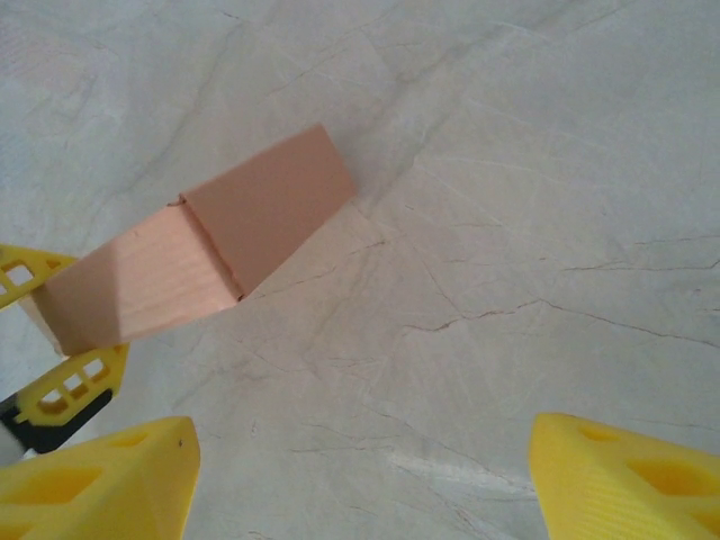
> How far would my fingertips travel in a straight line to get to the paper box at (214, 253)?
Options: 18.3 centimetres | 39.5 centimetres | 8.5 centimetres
8.5 centimetres
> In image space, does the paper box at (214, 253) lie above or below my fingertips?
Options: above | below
above
